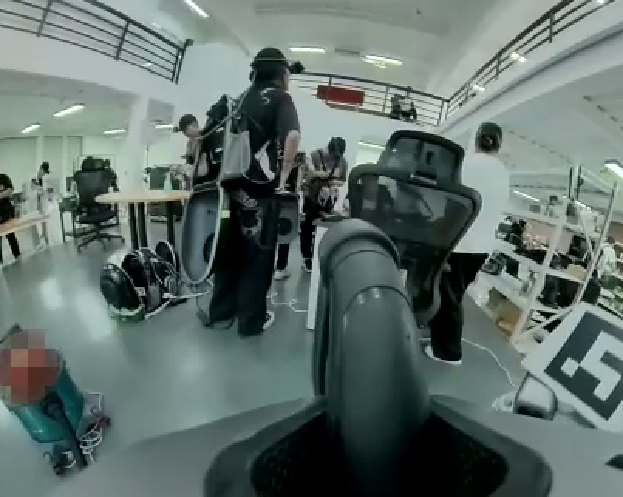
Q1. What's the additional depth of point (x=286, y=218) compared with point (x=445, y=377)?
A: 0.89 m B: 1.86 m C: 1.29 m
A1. A

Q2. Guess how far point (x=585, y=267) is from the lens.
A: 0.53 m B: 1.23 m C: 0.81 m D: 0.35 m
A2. B

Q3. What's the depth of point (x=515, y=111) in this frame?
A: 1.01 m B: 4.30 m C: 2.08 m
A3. C

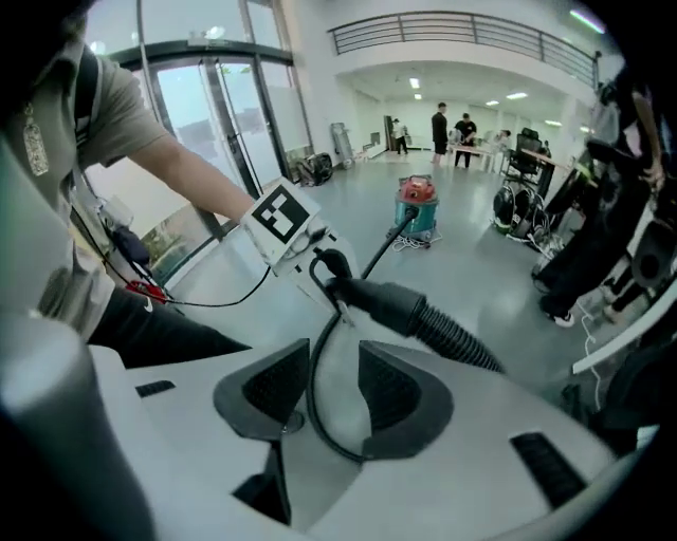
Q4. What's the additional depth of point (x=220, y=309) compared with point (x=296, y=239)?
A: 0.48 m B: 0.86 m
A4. B

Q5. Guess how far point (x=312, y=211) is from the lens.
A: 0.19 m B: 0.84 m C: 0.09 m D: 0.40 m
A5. A

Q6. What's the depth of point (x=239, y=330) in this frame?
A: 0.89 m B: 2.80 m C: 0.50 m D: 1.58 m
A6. A

